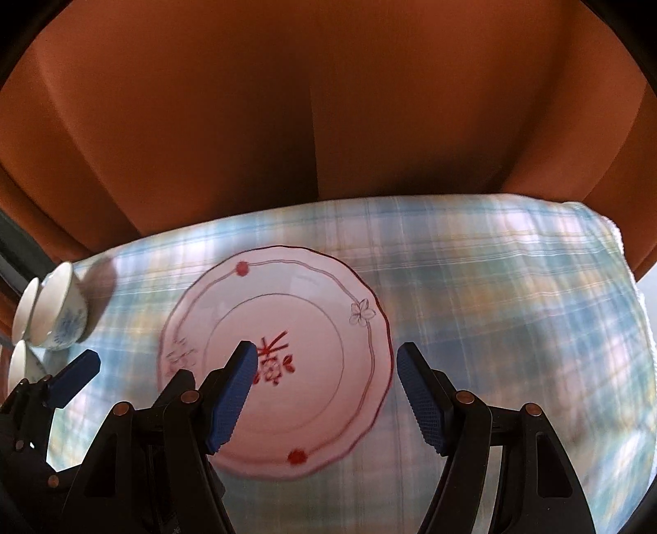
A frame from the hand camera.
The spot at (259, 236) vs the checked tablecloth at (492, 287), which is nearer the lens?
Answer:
checked tablecloth at (492, 287)
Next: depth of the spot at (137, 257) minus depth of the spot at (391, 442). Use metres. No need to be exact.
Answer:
0.12
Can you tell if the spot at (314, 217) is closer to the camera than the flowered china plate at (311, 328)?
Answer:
Nope.
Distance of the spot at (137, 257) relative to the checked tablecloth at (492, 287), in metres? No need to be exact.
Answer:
0.41
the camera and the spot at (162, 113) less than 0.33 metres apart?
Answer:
Yep.
